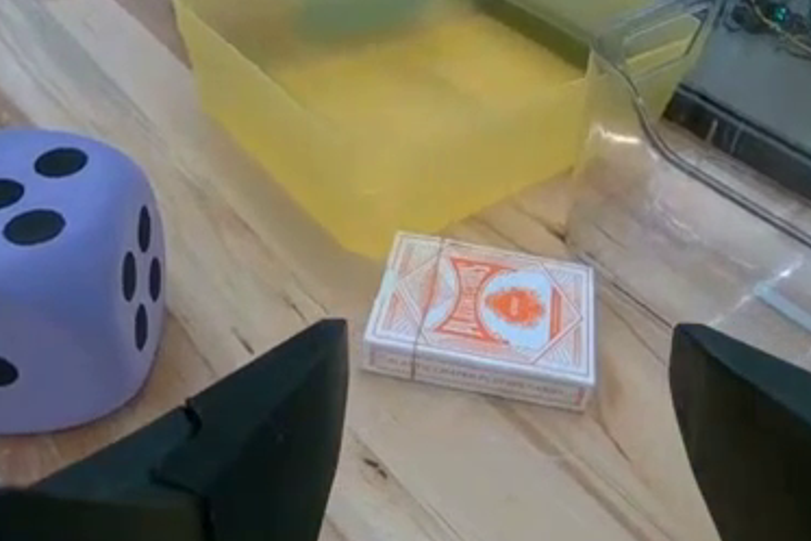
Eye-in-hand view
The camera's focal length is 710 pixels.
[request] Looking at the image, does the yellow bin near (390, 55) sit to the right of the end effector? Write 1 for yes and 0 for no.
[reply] 0
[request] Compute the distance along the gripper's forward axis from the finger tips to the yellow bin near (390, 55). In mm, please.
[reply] 396 mm
